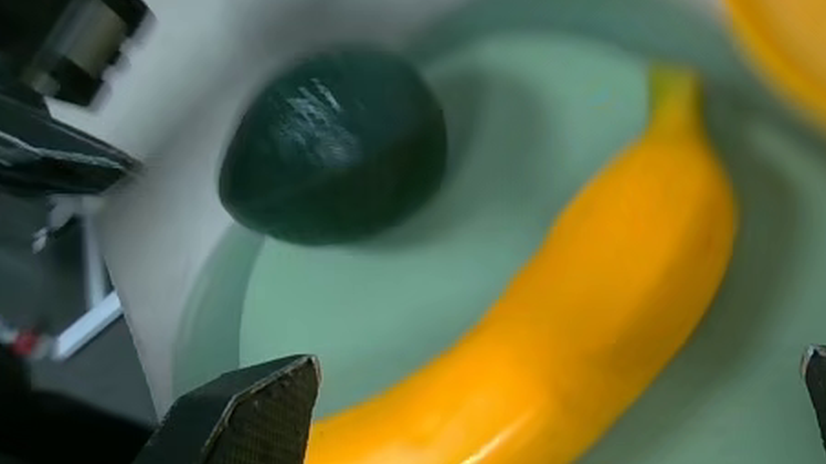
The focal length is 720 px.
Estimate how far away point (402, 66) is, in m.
0.20
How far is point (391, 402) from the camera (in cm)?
16.2
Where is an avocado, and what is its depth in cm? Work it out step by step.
Position in the image: (335, 158)
Endpoints: (234, 218), (429, 88)
Span in the image = sqrt((429 - 234)**2 + (218 - 88)**2) = 234 px
Actual span ~ 6.6 cm
Distance from the camera = focal length * actual span / span in the image = 720 * 6.6 / 234 = 20.3 cm
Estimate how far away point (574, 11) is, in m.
0.21
